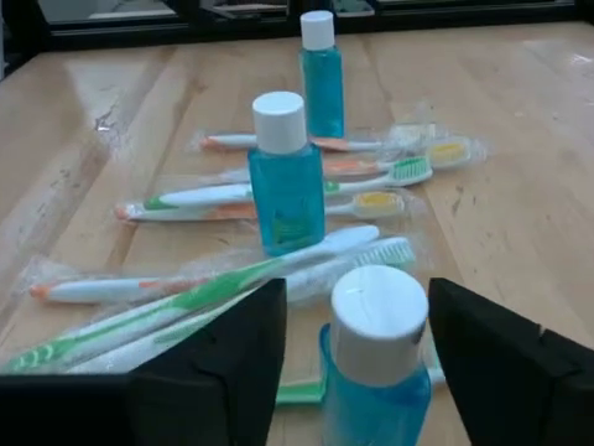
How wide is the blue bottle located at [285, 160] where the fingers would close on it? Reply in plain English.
34 mm
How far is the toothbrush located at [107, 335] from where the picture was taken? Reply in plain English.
I'd estimate 184 mm.
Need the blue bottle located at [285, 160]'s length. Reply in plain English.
Probably 78 mm.
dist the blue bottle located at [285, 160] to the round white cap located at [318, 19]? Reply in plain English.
My estimate is 141 mm.
